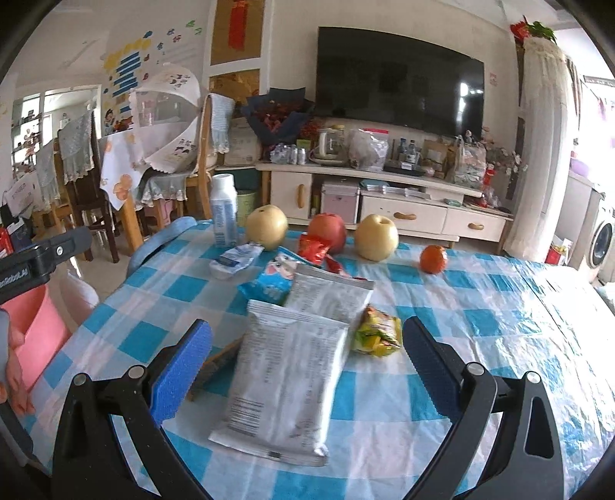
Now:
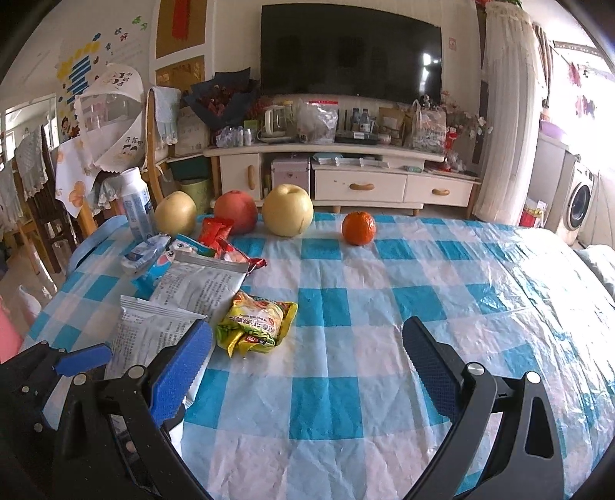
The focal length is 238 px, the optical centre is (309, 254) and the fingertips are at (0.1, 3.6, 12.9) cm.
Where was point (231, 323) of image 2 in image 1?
[371, 330]
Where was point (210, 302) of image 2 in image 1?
[347, 312]
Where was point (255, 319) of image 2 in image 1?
[388, 327]
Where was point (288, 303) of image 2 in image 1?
[394, 317]
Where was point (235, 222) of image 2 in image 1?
[332, 242]
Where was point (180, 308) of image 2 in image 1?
[321, 316]
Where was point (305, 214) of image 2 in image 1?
[393, 243]
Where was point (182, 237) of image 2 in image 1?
[285, 250]
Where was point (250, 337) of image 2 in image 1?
[385, 341]
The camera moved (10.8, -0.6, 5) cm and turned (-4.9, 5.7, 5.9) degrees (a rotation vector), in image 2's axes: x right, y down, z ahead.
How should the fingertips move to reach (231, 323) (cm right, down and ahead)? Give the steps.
In image 1: (371, 330)
Lens distortion: too large to triangulate
Depth ≈ 17.9 cm
Right of the camera ≈ -6.2 cm
Down from the camera ≈ 5.6 cm
Offset = (right, down, depth) − fingertips = (-6.2, 5.6, 17.9) − (0.1, 3.6, 12.9) = (-6.3, 2.0, 5.0) cm
Is that point where the fingertips would close? no
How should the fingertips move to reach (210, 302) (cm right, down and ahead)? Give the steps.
In image 1: (347, 312)
Lens distortion: too large to triangulate
Depth ≈ 19.6 cm
Right of the camera ≈ -8.8 cm
Down from the camera ≈ 4.2 cm
Offset = (right, down, depth) − fingertips = (-8.8, 4.2, 19.6) − (0.1, 3.6, 12.9) = (-8.9, 0.6, 6.7) cm
Is that point where the fingertips would close? no
